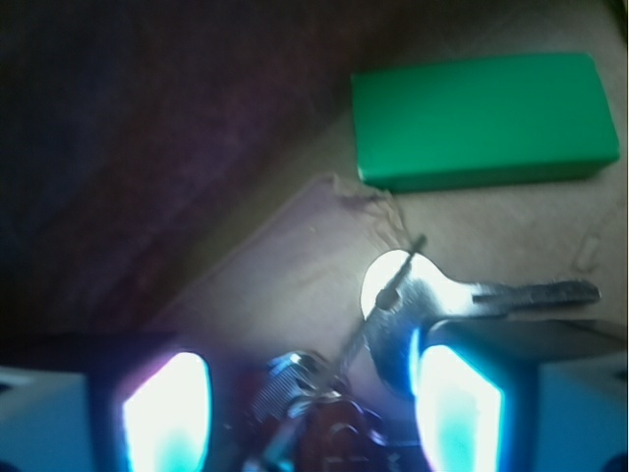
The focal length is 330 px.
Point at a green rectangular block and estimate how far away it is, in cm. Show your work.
Position in the image: (482, 118)
Endpoints: (355, 132), (610, 112)
Apparent size = sqrt((610 - 355)^2 + (132 - 112)^2) = 256 px
Actual size ≈ 6.0 cm
Depth = focal length * actual size / apparent size = 330 * 6.0 / 256 = 7.7 cm
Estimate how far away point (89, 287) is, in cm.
7.8
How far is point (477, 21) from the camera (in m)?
0.092
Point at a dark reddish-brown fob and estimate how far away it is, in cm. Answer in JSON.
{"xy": [329, 438], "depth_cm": 7.2}
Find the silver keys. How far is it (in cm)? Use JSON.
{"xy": [432, 295], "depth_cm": 7.6}
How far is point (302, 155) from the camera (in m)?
0.092
